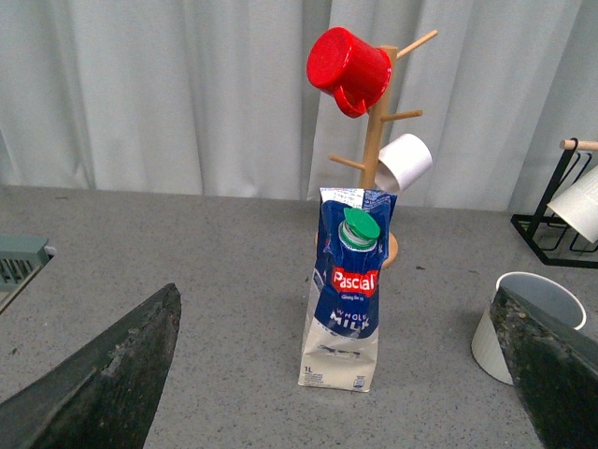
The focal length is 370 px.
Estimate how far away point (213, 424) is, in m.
0.350
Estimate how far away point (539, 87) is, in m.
0.596
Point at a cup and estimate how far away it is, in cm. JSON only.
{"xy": [348, 69], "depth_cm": 38.5}
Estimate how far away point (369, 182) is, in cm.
52.5
